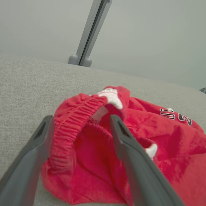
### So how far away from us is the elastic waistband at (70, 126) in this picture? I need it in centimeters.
11.0 centimeters.

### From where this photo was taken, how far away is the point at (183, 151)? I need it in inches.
7.8 inches.

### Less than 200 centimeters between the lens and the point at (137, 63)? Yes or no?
Yes.

